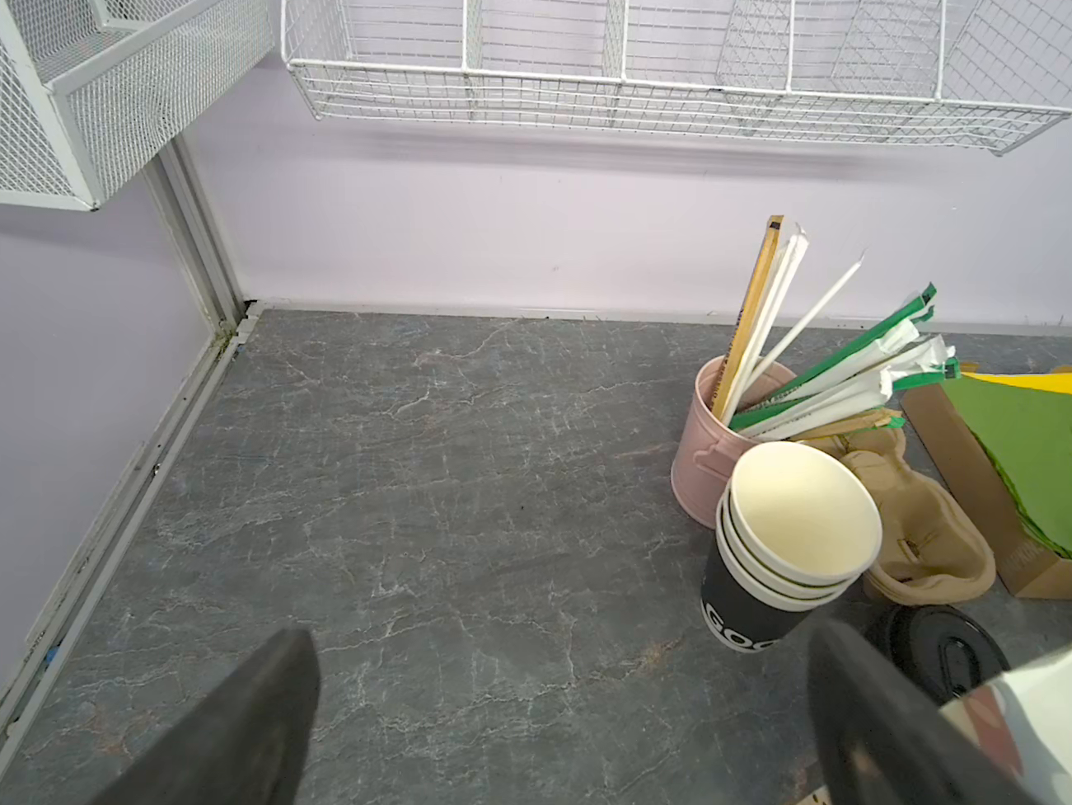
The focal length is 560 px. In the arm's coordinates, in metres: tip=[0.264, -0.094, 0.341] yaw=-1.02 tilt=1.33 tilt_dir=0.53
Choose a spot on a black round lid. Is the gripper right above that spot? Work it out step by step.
Black round lid: pixel (933, 640)
Where the gripper would land: below the image
Error right in the image ~ 0.290 m
Error up in the image ~ 0.128 m
Image right, in the arm's axes = (cos(yaw), sin(yaw)) = (cos(-1.02), sin(-1.02)) = (0.523, -0.852)
Image up, in the arm's axes = (-sin(yaw), cos(yaw)) = (0.852, 0.523)
Move = error right * image right + error up * image up = 0.290 * (0.523, -0.852) + 0.128 * (0.852, 0.523) = (0.261, -0.180) m
Target = tip + move = (0.264, -0.094) + (0.261, -0.180) = (0.525, -0.274) m
Length of the move = sqrt(0.261**2 + (-0.180)**2) = 0.317 m
Lined up (within 0.02 m)? 0.317 >= 0.02, so no
